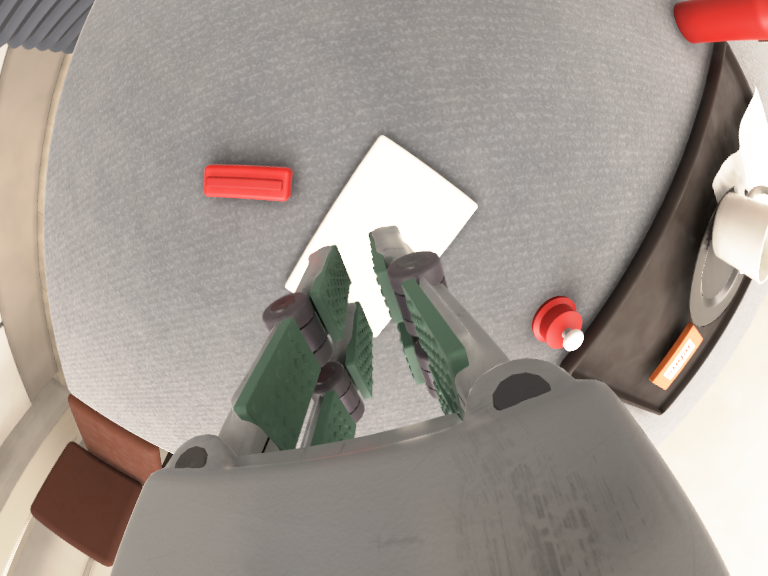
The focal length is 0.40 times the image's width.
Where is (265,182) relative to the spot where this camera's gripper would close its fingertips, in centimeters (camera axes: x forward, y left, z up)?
(6.4, 7.6, 7.9)

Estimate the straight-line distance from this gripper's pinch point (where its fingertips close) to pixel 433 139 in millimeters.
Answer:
141

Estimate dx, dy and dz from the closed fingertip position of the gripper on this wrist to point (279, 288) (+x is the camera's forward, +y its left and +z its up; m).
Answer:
(0.117, 0.081, 0.006)

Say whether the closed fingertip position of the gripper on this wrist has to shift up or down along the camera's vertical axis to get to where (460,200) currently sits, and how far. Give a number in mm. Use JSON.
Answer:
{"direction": "up", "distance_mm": 71}

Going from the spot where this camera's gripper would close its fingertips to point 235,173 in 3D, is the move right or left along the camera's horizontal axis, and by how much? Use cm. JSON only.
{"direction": "left", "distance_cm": 9.9}

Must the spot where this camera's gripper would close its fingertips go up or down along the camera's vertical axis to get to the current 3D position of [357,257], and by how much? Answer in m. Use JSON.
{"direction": "up", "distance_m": 0.030}

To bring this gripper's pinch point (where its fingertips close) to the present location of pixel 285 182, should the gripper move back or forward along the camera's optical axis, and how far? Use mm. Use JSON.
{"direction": "forward", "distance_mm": 68}

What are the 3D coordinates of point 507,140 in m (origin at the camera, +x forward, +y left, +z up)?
(0.203, -0.094, 0.112)

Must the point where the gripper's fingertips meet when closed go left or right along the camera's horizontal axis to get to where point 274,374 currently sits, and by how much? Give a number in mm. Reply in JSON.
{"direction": "left", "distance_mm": 21}

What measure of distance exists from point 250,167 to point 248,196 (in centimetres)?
2.1

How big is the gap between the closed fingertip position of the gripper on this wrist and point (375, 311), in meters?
0.125

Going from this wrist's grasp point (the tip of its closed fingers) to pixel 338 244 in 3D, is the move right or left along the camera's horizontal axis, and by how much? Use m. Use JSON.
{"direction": "left", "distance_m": 0.029}

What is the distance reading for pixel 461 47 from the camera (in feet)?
0.561

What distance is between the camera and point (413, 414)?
1.048 feet

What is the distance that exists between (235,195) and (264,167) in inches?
1.17

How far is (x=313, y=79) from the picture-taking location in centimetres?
17.8

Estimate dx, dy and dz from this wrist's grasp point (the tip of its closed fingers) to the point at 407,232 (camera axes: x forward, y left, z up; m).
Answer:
(0.097, -0.023, 0.048)

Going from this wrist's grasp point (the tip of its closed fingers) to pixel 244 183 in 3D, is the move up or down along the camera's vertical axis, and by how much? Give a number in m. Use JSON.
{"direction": "up", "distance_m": 0.079}

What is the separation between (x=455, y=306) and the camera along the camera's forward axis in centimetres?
7.0

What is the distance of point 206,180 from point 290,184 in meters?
0.063
